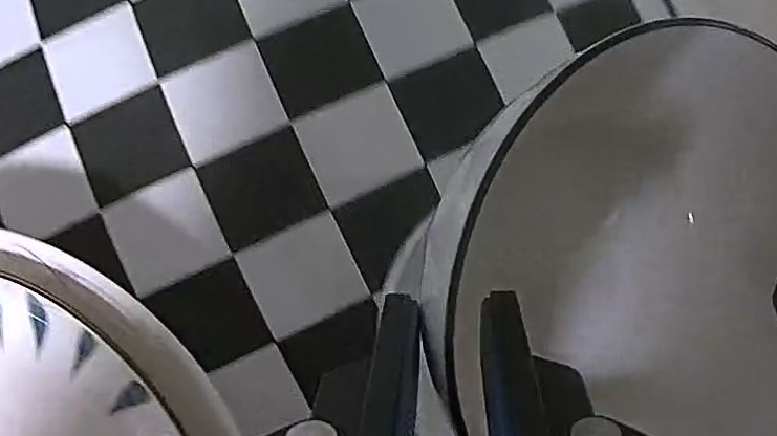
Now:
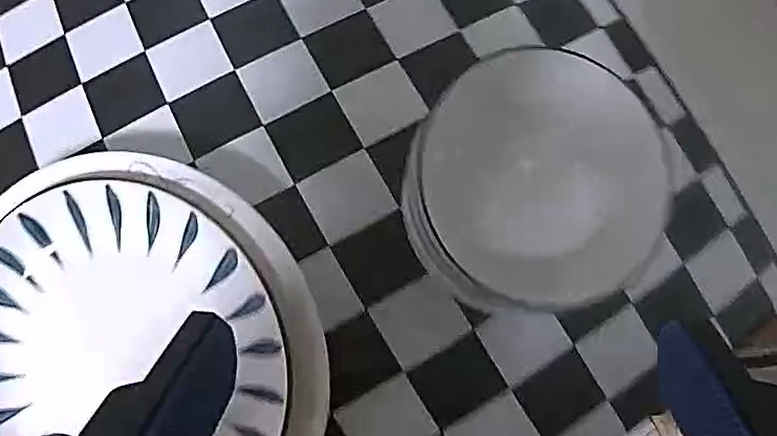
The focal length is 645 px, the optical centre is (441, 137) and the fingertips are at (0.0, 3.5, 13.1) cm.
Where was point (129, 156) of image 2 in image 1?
[7, 233]
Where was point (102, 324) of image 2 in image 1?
out of view
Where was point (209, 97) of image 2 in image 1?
[122, 120]
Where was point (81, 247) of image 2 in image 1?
out of view
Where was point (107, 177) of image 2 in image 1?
out of view
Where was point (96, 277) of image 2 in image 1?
out of view
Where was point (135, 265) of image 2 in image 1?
[25, 367]
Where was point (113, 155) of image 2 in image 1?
out of view
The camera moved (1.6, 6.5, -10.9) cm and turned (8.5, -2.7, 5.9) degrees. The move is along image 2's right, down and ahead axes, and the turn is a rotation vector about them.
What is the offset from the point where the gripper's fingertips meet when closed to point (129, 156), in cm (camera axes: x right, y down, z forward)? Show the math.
In image 1: (7, 233)
Lens distortion: too large to triangulate
Depth ≈ 30.4 cm
Right of the camera ≈ -16.1 cm
Down from the camera ≈ 1.0 cm
From the fingertips = (right, down, depth) - fingertips = (-16.1, 1.0, 30.4) - (0.0, 3.5, 13.1) = (-16.1, -2.5, 17.3) cm
Between the fingers? no
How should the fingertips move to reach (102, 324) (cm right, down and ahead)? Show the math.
In image 1: out of view, so can't triangulate
Depth ≈ 30.3 cm
Right of the camera ≈ -18.3 cm
Down from the camera ≈ 10.1 cm
From the fingertips = (right, down, depth) - fingertips = (-18.3, 10.1, 30.3) - (0.0, 3.5, 13.1) = (-18.3, 6.6, 17.2) cm
Between the fingers? no
